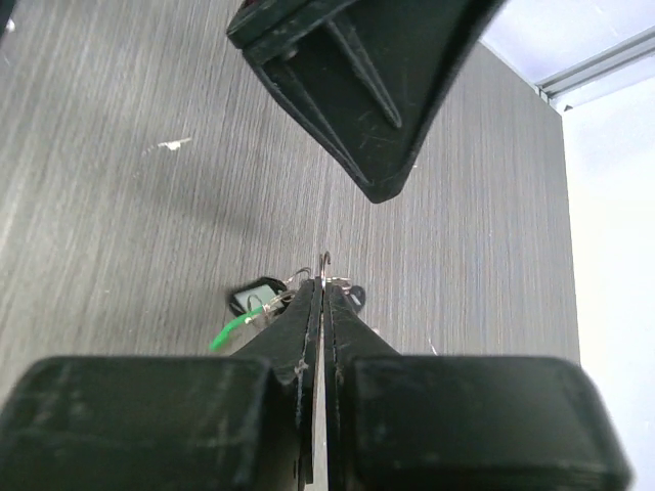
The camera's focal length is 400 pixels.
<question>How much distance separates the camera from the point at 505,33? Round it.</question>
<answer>About 62cm</answer>
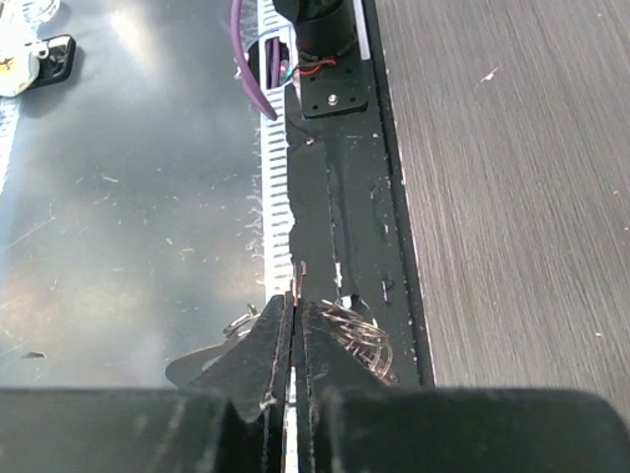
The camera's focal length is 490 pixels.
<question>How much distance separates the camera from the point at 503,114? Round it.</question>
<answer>About 47cm</answer>
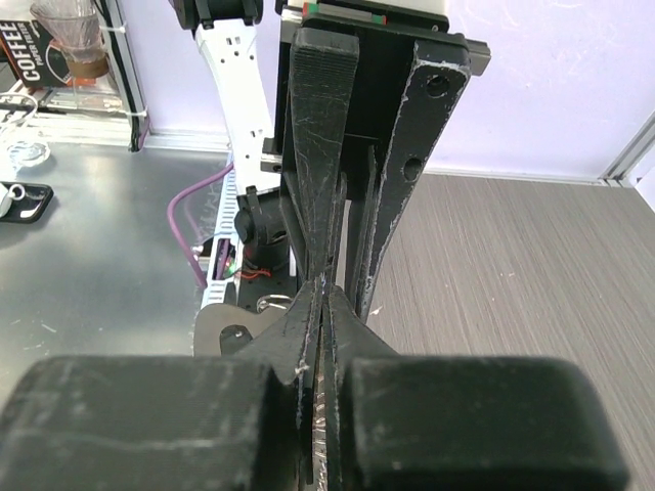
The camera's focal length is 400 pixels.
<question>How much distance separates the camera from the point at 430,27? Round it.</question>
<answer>About 15cm</answer>
